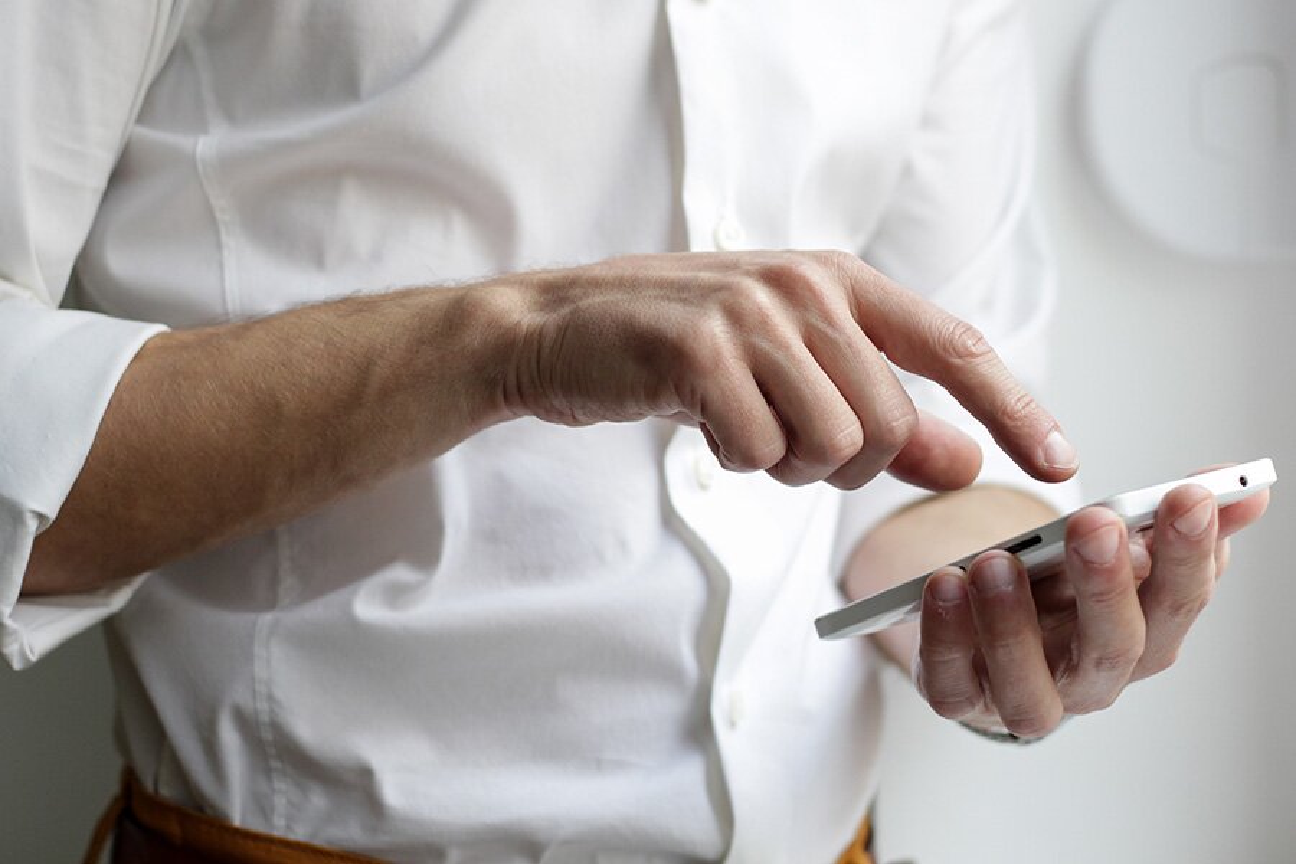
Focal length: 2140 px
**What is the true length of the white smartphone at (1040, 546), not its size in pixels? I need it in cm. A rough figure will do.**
13 centimetres end to end.

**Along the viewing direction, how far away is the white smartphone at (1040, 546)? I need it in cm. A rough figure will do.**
It's 58 centimetres away.

